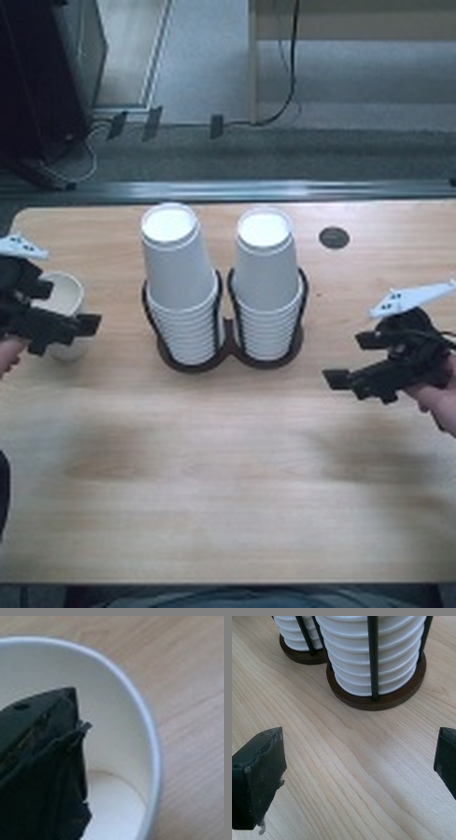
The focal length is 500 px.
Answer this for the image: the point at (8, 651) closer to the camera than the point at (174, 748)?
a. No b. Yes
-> b.
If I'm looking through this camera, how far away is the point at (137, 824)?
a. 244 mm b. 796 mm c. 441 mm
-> a.
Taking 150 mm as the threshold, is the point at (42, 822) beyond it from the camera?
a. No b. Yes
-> a.
